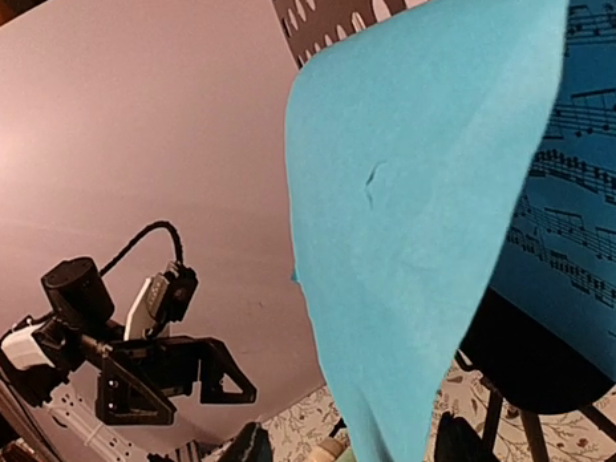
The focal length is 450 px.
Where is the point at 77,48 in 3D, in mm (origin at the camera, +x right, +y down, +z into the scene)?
(-432, -328, 717)

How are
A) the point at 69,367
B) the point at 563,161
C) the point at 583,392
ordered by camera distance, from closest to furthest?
1. the point at 563,161
2. the point at 583,392
3. the point at 69,367

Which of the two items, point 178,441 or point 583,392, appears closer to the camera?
point 583,392

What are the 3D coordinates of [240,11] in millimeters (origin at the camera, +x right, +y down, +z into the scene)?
(-137, -424, 804)

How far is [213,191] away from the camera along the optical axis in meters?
0.855

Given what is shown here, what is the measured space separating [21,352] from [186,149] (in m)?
0.464

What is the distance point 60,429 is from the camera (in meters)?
0.810

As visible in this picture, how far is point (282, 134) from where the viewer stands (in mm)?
879

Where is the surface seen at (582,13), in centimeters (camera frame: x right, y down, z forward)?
(5.8, -4.6, 7.6)

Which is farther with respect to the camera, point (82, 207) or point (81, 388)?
point (82, 207)

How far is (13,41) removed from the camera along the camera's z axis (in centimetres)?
67.2

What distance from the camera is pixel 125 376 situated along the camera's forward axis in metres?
0.337

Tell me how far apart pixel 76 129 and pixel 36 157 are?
0.305 ft

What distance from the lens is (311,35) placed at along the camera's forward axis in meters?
0.356

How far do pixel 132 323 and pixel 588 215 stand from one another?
38.3cm

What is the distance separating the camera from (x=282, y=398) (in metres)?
0.976

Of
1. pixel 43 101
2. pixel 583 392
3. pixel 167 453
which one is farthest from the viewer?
pixel 167 453

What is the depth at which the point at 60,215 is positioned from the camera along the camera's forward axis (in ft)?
2.504

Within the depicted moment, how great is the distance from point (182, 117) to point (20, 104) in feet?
1.044

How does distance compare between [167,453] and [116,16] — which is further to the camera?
[167,453]

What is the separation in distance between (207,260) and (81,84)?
16.36 inches

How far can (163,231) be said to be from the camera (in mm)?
835

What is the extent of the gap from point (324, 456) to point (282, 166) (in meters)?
0.543
